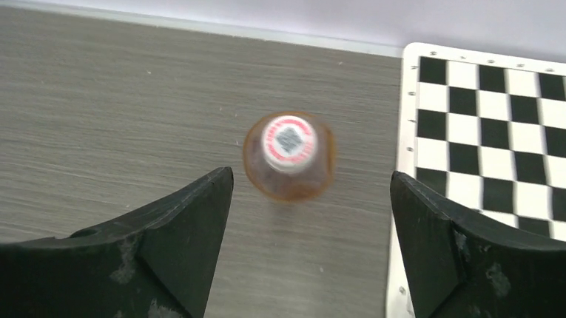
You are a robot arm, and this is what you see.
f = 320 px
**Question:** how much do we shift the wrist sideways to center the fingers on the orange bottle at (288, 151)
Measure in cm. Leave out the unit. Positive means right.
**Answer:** -2.2

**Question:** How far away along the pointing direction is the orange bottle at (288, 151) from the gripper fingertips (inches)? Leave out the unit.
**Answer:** 3.8

